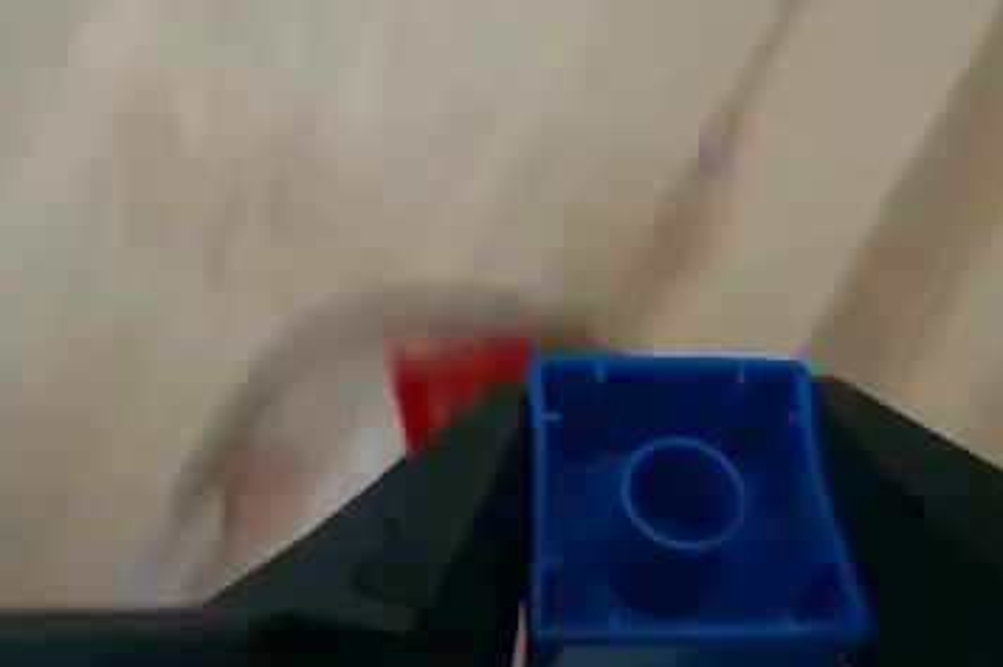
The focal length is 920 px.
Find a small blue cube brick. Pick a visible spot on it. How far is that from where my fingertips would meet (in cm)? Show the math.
Where the fingertips would meet: pixel (655, 427), depth ≈ 11.0 cm
Small blue cube brick: pixel (691, 600), depth ≈ 8.5 cm
Forward = object depth − fingertip depth = 8.5 − 11.0 = -2.5 cm
Right of the fingertips ≈ 0.1 cm
Down from the fingertips ≈ 1.2 cm
Straight-line distance = √(forward² + right² + down²) = √((-2.5)² + 0.1² + 1.2²) = 2.8 cm
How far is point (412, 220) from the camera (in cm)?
21.9
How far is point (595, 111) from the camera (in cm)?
21.9
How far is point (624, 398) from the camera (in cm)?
9.5
